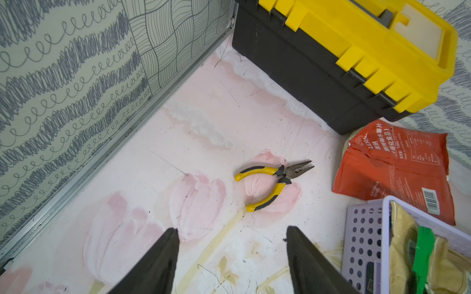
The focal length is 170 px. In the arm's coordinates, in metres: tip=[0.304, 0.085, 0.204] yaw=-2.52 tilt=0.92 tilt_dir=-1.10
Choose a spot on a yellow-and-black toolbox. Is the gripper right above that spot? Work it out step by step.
Yellow-and-black toolbox: at (357, 51)
Spot straight below the gripper: (210, 228)
Gap right in the image ≈ 0.190 m
Gap up in the image ≈ 0.219 m
Image right, in the arm's axes = (cos(yaw), sin(yaw)) = (cos(-2.52), sin(-2.52)) = (-0.813, -0.582)
Image up, in the arm's axes = (-sin(yaw), cos(yaw)) = (0.582, -0.813)
Move = gap right × image right + gap up × image up = 0.190 × (-0.813, -0.582) + 0.219 × (0.582, -0.813) = (-0.027, -0.289) m
Goal = tip + move = (0.304, 0.085) + (-0.027, -0.289) = (0.277, -0.204) m
Distance to move = √((-0.027)² + (-0.289)²) = 0.290 m
Lined up (within 0.02 m)? 0.290 ≥ 0.02, so no
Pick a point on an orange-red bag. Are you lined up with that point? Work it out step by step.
Orange-red bag: at (392, 173)
Spot straight below the gripper: (210, 228)
Gap right in the image ≈ 0.367 m
Gap up in the image ≈ 0.094 m
Image right, in the arm's axes = (cos(yaw), sin(yaw)) = (cos(-2.52), sin(-2.52)) = (-0.813, -0.582)
Image up, in the arm's axes = (-sin(yaw), cos(yaw)) = (0.582, -0.813)
Move = gap right × image right + gap up × image up = 0.367 × (-0.813, -0.582) + 0.094 × (0.582, -0.813) = (-0.244, -0.290) m
Goal = tip + move = (0.304, 0.085) + (-0.244, -0.290) = (0.060, -0.205) m
Distance to move = √((-0.244)² + (-0.290)²) = 0.379 m
Lined up (within 0.02 m)? 0.379 ≥ 0.02, so no
